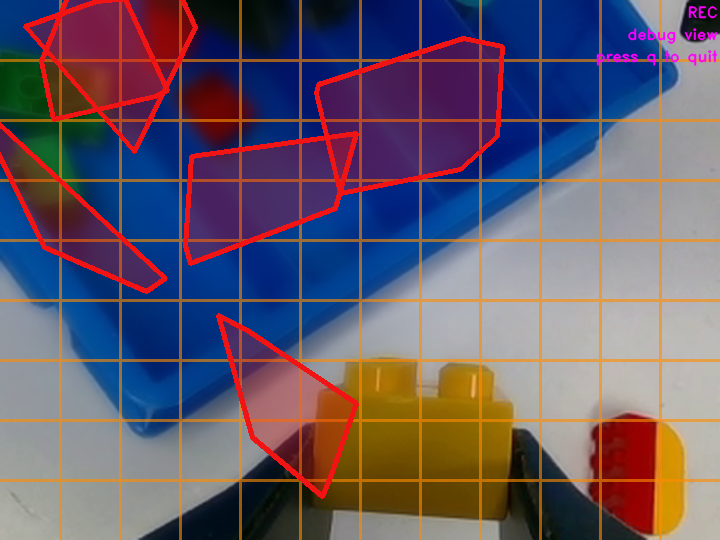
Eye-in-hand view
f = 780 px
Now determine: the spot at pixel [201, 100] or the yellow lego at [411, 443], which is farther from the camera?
The spot at pixel [201, 100].
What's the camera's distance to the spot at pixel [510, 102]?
~16.8 inches.
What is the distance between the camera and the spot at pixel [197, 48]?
~17.3 inches.
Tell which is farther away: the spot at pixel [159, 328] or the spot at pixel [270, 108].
The spot at pixel [270, 108].
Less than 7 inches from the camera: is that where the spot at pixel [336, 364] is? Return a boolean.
False
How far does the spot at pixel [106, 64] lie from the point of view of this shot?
~15.6 inches.
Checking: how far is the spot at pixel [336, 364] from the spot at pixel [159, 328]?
~3.4 inches.
